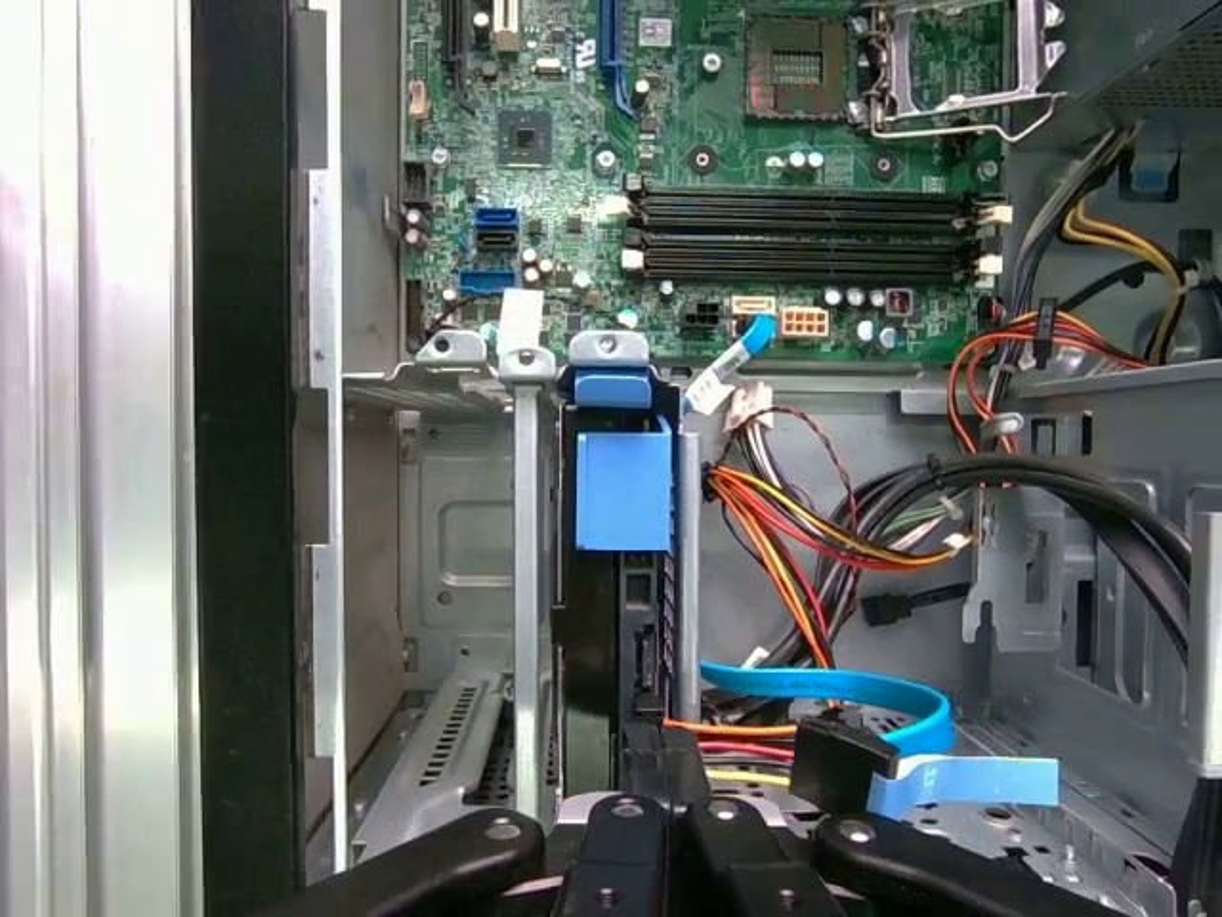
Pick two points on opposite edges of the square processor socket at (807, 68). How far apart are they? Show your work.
True size ≈ 4.1 cm
Endpoints: (748, 67), (847, 70)
Size in pixels = √((847 − 748)² + (70 − 67)²) = 99 px
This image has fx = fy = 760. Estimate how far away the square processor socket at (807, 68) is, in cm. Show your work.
Distance from the camera = focal length × true size ÷ size in pixels = 760 × 4.1 ÷ 99 = 31.5 cm
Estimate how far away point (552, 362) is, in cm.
16.4
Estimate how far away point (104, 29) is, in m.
0.308
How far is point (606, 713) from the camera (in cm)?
17.4
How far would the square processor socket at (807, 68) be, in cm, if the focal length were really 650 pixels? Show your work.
Distance from the camera = focal length × true size ÷ size in pixels = 650 × 4.1 ÷ 99 = 26.9 cm
